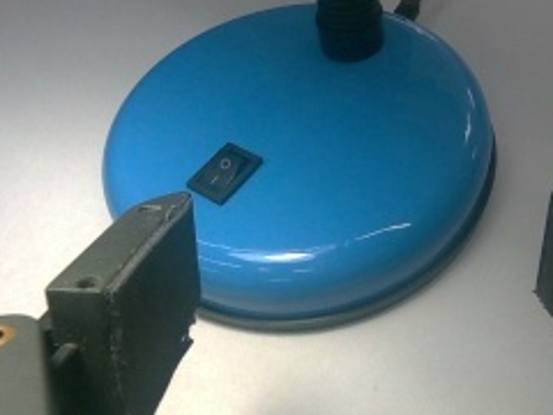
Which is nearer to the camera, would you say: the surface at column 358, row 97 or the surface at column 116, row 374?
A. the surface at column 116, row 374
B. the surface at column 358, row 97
A.

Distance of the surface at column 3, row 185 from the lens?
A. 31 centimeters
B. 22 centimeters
B.

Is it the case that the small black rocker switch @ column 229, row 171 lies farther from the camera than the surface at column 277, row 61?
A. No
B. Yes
A.

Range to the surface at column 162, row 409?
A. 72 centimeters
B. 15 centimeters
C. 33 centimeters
B.

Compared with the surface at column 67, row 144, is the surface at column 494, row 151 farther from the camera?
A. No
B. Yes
A.

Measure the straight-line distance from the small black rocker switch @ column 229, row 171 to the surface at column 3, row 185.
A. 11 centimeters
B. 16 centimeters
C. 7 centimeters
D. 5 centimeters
A.

